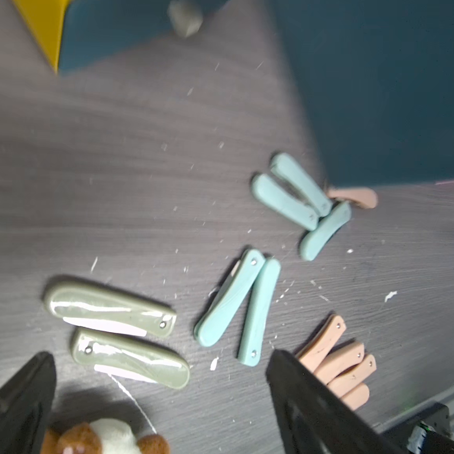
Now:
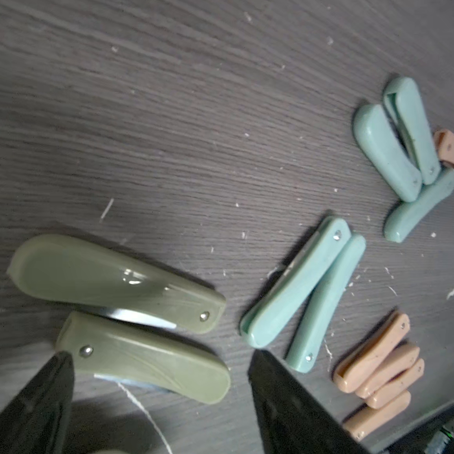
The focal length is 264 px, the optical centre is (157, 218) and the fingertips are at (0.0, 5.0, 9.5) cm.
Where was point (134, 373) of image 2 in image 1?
[119, 365]
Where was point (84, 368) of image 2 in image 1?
[88, 363]
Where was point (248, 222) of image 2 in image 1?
[186, 261]
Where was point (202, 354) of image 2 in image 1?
[166, 353]
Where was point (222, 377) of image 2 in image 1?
[183, 369]
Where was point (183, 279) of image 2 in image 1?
[147, 302]
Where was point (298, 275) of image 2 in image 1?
[228, 292]
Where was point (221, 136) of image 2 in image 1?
[158, 213]
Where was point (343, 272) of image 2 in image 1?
[266, 287]
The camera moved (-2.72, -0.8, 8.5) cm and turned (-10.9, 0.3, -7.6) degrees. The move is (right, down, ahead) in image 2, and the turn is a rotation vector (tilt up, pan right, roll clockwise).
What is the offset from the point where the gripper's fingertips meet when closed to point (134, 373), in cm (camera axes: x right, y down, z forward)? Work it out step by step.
Match in image 1: (119, 365)
Lens distortion: small
Corrected for the turn = (119, 365) rotated by (10.9, -0.3, 7.6) degrees = (106, 299)
Parallax in y = 299 - 373 = -74 px
Pixels from centre = 299 - 218 = 81 px
Depth = (focal length * move down - pixels from centre * move ahead) / parallax = (264 * (-0.8) - 81 * 8.5) / (-74) = (-211.2 - 688.5) / (-74) = -899.7 / (-74) = 12.2 cm
Right of the camera ≈ -1.1 cm
Down from the camera ≈ 6.8 cm
From the fingertips = (right, down, depth) - fingertips = (-1.1, 6.8, 12.2) - (0.0, 5.0, 9.5) = (-1.1, 1.8, 2.7) cm
Between the fingers? no
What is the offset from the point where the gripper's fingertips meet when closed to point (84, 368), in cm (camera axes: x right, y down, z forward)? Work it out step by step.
Match in image 1: (88, 363)
Lens distortion: small
Corrected for the turn = (88, 363) rotated by (10.9, -0.3, 7.6) degrees = (78, 294)
Parallax in y = 294 - 368 = -74 px
Pixels from centre = 294 - 218 = 76 px
Depth = (focal length * move down - pixels from centre * move ahead) / parallax = (264 * (-0.8) - 76 * 8.5) / (-74) = (-211.2 - 646) / (-74) = -857.2 / (-74) = 11.6 cm
Right of the camera ≈ -3.2 cm
Down from the camera ≈ 6.2 cm
From the fingertips = (right, down, depth) - fingertips = (-3.2, 6.2, 11.6) - (0.0, 5.0, 9.5) = (-3.2, 1.2, 2.1) cm
Between the fingers? no
